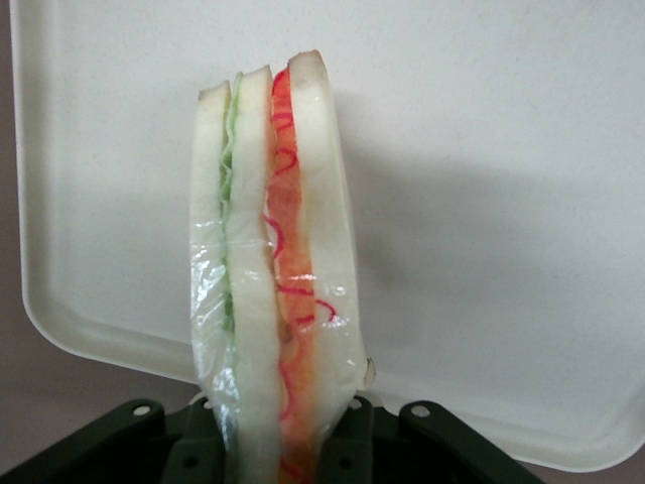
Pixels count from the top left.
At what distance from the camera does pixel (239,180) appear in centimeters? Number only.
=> 11.3
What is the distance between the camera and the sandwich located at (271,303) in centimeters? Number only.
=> 10.8
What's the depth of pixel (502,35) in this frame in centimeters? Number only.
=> 16.8
